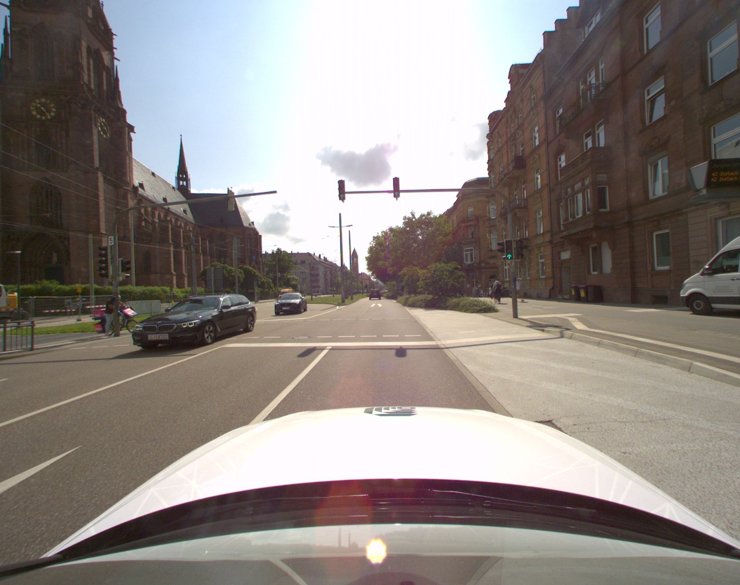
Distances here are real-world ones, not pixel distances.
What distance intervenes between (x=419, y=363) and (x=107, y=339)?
13.1 metres

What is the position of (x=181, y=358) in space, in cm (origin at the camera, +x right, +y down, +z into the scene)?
(-431, 150, 752)

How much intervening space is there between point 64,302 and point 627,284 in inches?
2095

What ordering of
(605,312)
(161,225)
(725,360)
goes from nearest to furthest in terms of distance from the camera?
1. (725,360)
2. (605,312)
3. (161,225)

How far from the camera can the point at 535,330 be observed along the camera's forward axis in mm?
8968

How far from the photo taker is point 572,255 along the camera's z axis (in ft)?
70.2

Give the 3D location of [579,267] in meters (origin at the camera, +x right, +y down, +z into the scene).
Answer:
(14.04, -1.64, 20.39)

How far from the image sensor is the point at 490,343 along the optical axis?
25.6ft

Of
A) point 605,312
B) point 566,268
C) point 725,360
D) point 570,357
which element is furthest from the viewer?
point 566,268

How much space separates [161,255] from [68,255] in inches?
524

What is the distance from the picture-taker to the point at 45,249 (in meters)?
49.5

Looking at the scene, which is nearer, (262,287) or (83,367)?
(83,367)

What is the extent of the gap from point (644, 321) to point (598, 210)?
1033 centimetres

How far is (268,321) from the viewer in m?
16.9

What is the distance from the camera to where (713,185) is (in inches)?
204

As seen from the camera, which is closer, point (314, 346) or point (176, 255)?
point (314, 346)

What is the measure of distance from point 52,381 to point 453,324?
35.3 ft

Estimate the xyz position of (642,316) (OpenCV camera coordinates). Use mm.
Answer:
(9350, 825, 10365)

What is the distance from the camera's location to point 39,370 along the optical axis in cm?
740

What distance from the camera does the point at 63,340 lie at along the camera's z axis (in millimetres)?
14124

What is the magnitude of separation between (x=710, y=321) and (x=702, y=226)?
6514mm

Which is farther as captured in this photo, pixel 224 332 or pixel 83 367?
pixel 224 332

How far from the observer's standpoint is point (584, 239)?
1958 centimetres
